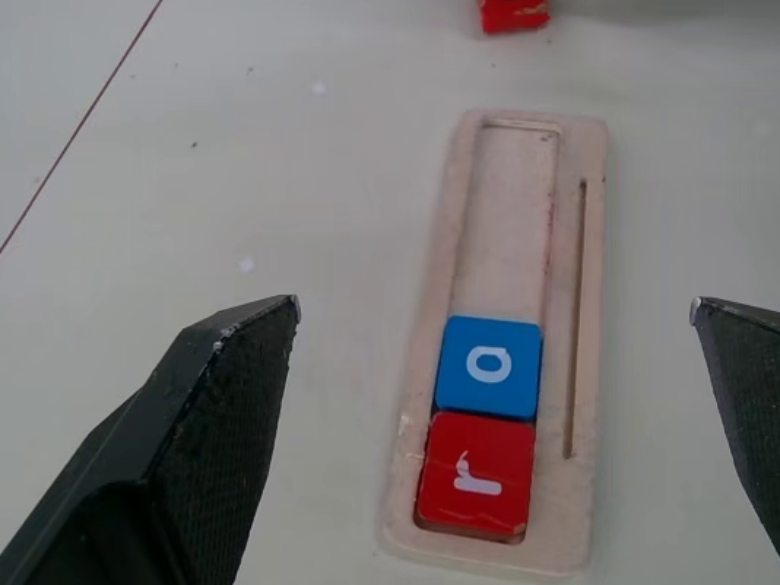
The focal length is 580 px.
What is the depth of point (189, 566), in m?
0.064
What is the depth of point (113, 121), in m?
0.248
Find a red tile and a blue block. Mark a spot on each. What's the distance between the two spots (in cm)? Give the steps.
Red tile: pixel (475, 487), depth ≈ 16.4 cm
Blue block: pixel (491, 356), depth ≈ 18.3 cm
Offset in the image plane ≈ 3.6 cm
Depth offset = 18.3 − 16.4 = 1.9 cm
Distance = √(offset in the image plane² + depth offset²) = √(3.6² + 1.9²) = 4.1 cm
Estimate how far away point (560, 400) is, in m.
0.180
